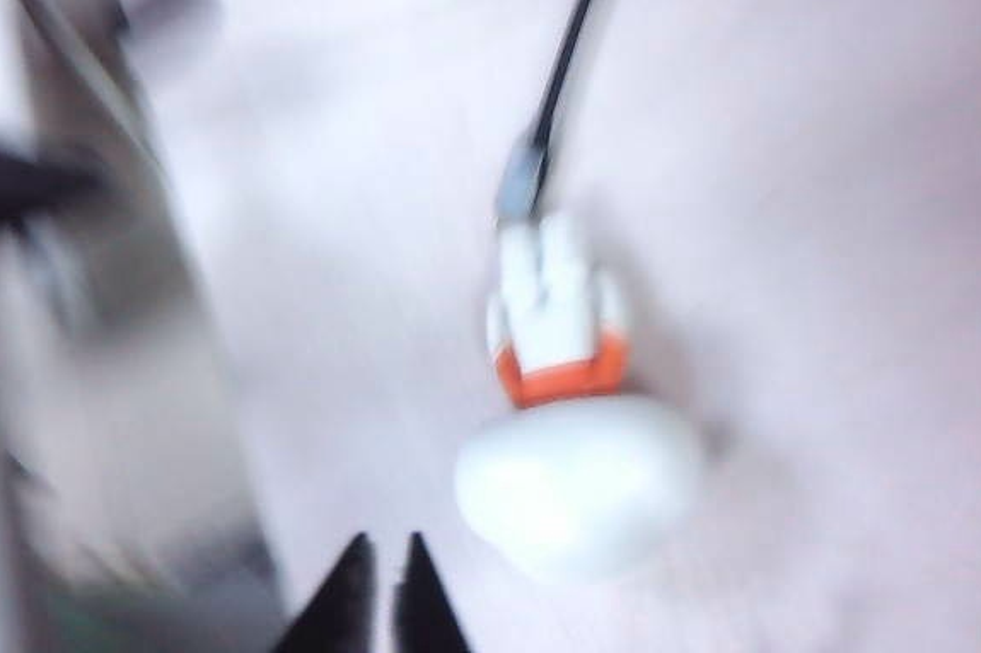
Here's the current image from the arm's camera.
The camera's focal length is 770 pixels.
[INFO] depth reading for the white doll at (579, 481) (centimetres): 17.3
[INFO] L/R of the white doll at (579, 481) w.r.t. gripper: right
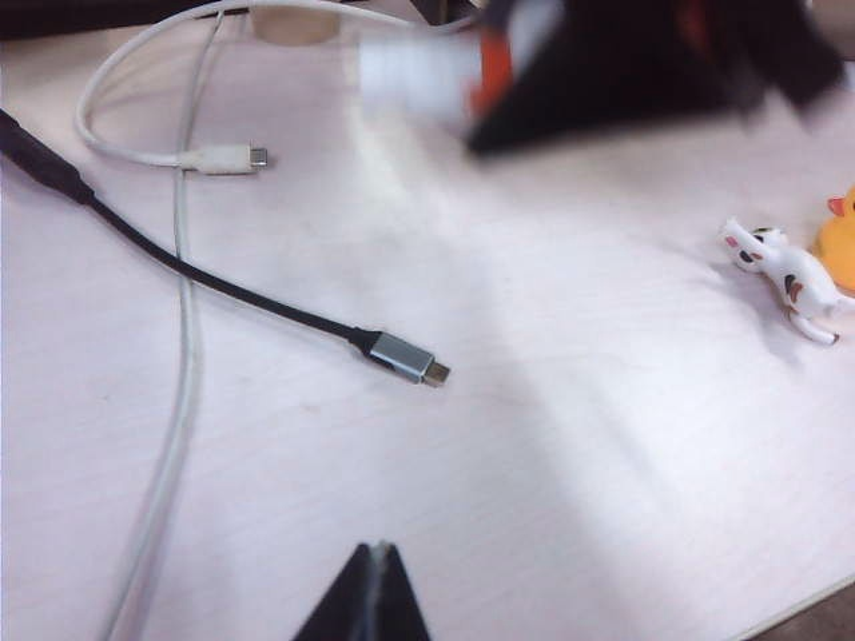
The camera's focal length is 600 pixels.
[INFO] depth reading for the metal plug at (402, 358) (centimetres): 20.5
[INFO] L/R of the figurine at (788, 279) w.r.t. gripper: right
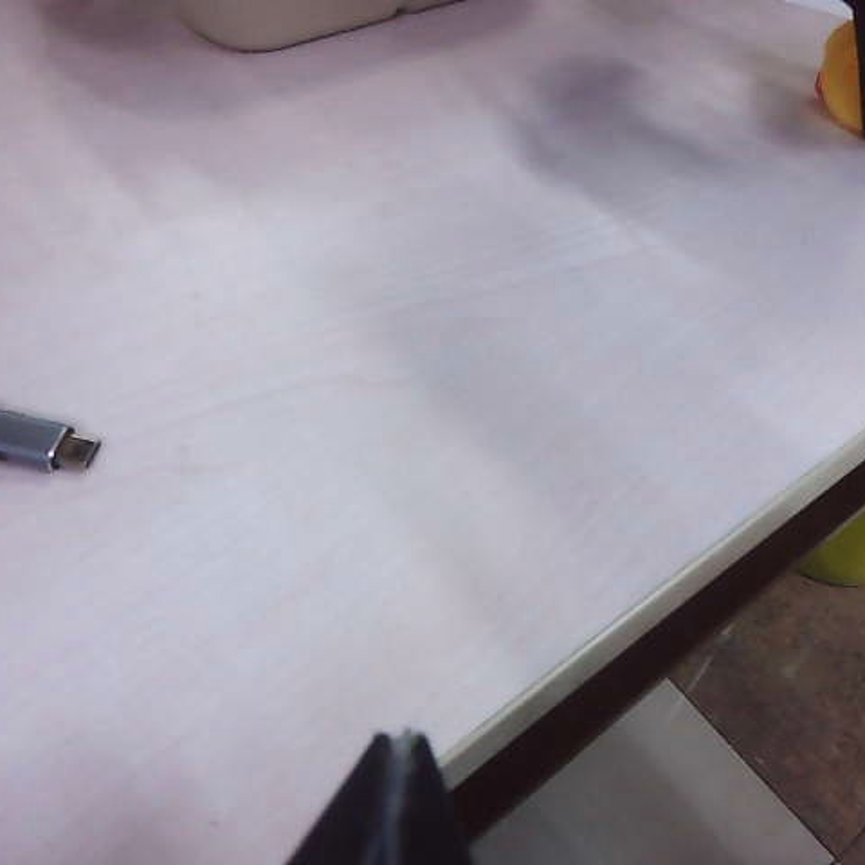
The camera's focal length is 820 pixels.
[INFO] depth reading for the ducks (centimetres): 28.6
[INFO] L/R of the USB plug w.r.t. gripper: left
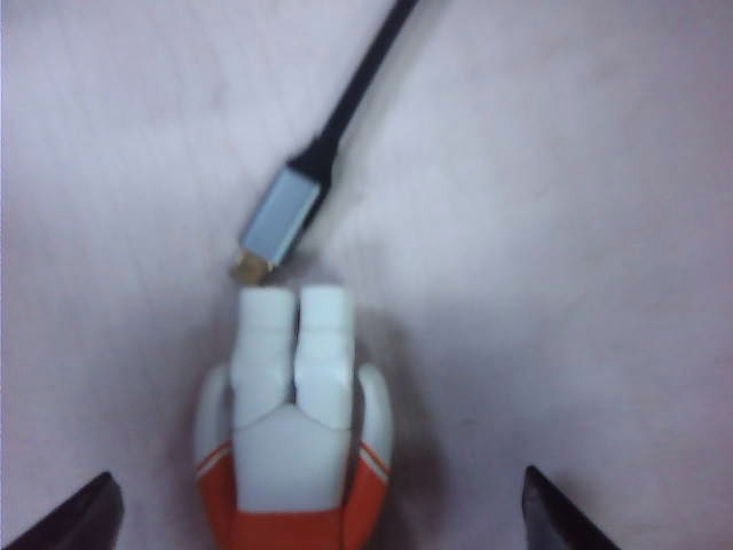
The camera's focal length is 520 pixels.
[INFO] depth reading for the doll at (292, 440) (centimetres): 9.8
